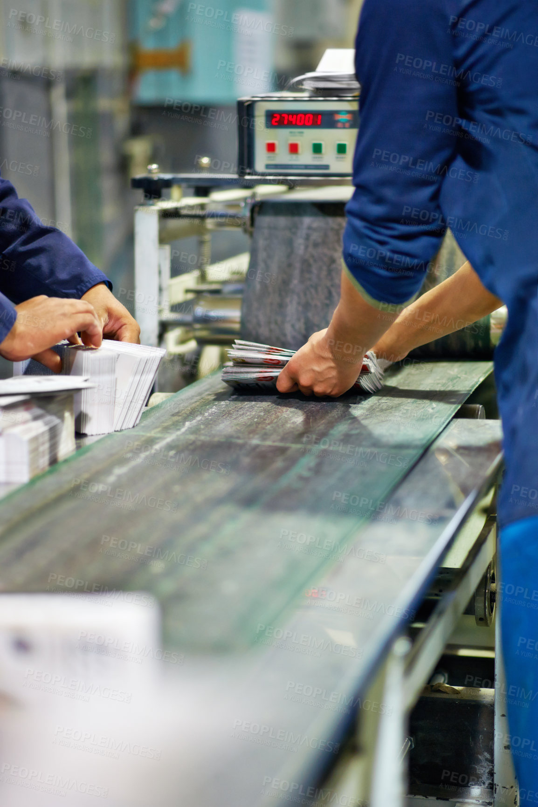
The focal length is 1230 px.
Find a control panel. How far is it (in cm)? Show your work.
Location: (298, 135)
Endpoints: (239, 136), (356, 134)
Size in pixels = √((356 - 239)² + (136 - 134)²) = 117 px
Actual size ≈ 18.6 cm
Distance from the camera = focal length · actual size / size in pixels = 1230 · 18.6 / 117 = 195.5 cm
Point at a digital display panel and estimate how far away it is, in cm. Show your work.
Location: (311, 119)
Endpoints: (265, 119), (358, 119)
Size in pixels = 358 - 265 = 93 px
Actual size ≈ 14.7 cm
Distance from the camera = focal length · actual size / size in pixels = 1230 · 14.7 / 93 = 194.4 cm
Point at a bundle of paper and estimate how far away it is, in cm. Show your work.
Location: (271, 365)
Endpoints: (225, 364), (382, 375)
Size in pixels = √((382 - 225)² + (375 - 364)²) = 157 px
Actual size ≈ 21.1 cm
Distance from the camera = focal length · actual size / size in pixels = 1230 · 21.1 / 157 = 165.3 cm
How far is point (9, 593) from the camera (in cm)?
113.3
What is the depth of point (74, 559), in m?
1.182
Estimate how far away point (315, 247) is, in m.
1.976
